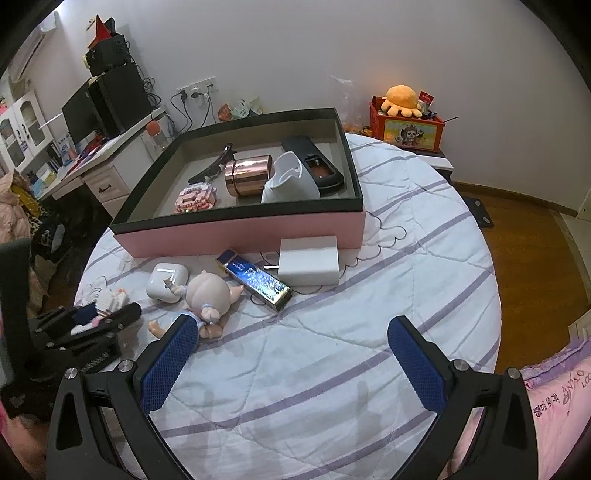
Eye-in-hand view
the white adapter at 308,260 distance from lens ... 19 centimeters.
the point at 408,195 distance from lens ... 24 centimeters.
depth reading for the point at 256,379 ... 15 centimeters.
